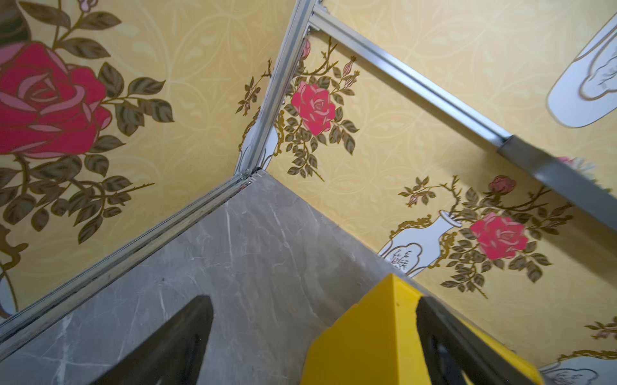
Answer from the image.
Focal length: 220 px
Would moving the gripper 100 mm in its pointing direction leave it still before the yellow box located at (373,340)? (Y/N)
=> N
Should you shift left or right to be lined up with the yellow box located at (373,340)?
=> right
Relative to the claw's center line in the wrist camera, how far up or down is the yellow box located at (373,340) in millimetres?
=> down 142 mm
